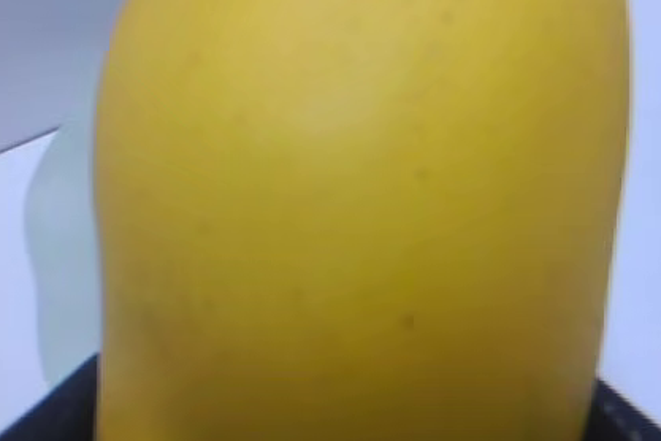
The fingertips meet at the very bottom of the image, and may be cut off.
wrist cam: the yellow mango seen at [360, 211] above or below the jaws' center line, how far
Up: 5.2 cm.
